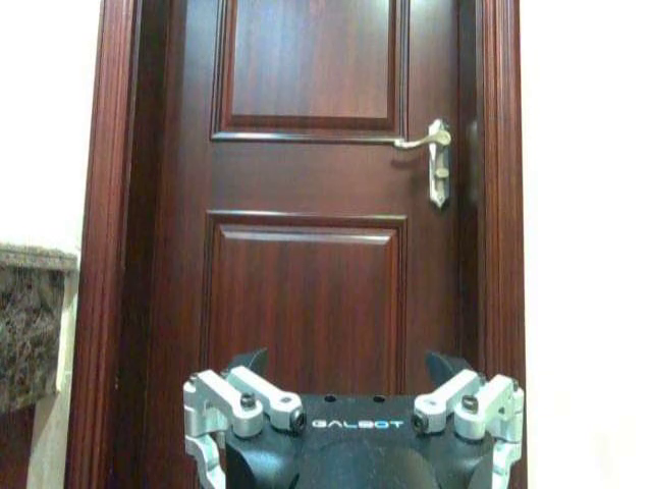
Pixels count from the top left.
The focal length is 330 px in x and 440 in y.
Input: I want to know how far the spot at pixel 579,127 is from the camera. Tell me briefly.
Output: It's 62.0 cm away.
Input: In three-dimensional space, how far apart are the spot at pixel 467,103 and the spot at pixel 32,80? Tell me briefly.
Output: Around 88.9 cm.
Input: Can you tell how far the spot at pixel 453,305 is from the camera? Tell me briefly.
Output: Roughly 69.3 cm from the viewpoint.
